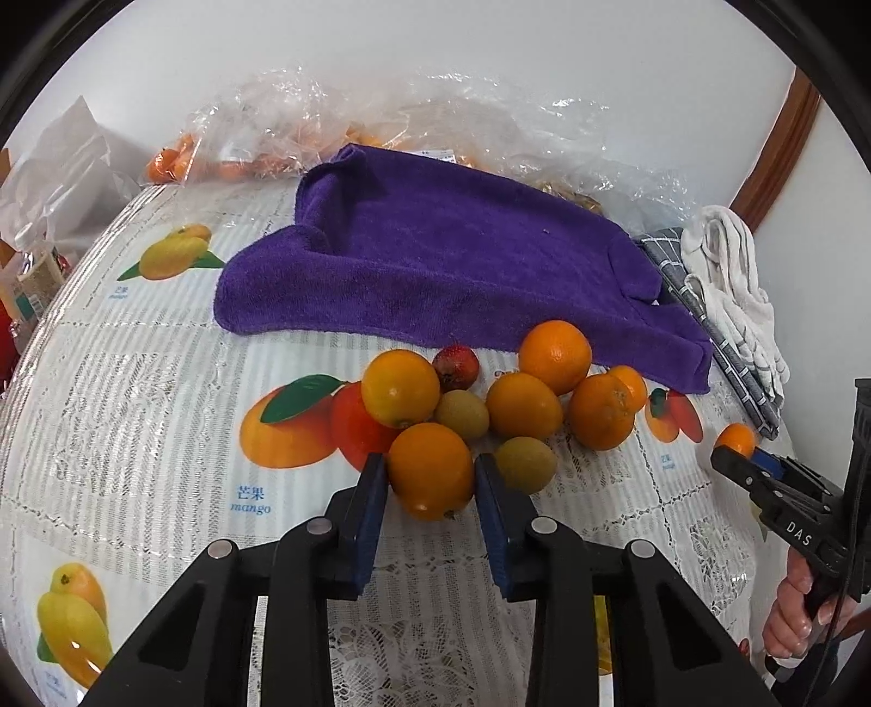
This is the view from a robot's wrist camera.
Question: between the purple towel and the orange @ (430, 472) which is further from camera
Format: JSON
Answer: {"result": "purple towel"}

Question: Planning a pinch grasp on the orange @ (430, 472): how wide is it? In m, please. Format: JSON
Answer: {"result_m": 0.030}

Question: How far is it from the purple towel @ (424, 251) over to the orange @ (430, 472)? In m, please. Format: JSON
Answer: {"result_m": 0.171}

